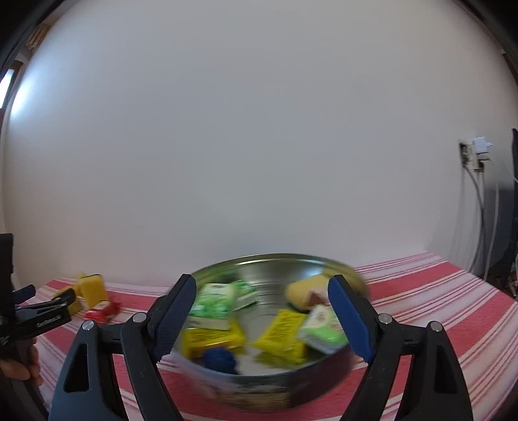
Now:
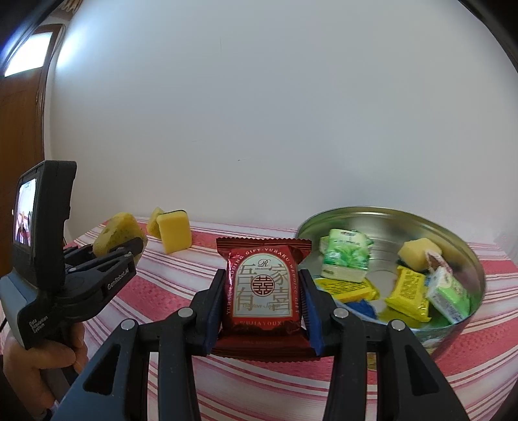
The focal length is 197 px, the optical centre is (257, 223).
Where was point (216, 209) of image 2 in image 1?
[129, 271]
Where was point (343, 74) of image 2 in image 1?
[219, 136]
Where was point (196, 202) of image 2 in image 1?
[113, 265]
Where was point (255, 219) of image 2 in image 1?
[160, 278]
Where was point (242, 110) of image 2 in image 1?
[138, 182]
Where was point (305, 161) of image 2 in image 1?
[191, 223]
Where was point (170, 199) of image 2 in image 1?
[94, 263]
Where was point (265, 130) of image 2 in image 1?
[156, 199]
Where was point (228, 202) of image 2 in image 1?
[137, 264]
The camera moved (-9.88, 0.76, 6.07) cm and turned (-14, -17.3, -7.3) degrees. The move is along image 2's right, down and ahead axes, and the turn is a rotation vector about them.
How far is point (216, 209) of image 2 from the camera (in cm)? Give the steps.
Match in image 1: (129, 271)
Lens distortion: too large to triangulate
Depth by eye: about 45.4 cm
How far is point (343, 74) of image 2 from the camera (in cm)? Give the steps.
Match in image 1: (219, 136)
Lens distortion: too large to triangulate
Depth by eye: about 24.9 cm
